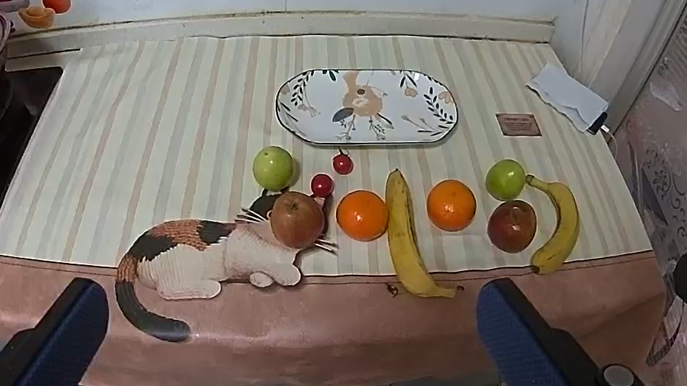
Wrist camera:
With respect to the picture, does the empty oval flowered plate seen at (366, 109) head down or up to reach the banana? Down
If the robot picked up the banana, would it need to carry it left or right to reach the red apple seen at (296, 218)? Left
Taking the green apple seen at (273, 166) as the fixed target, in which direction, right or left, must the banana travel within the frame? Left
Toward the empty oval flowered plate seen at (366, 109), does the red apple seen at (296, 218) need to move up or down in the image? Up
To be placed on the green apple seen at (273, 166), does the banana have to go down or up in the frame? Up
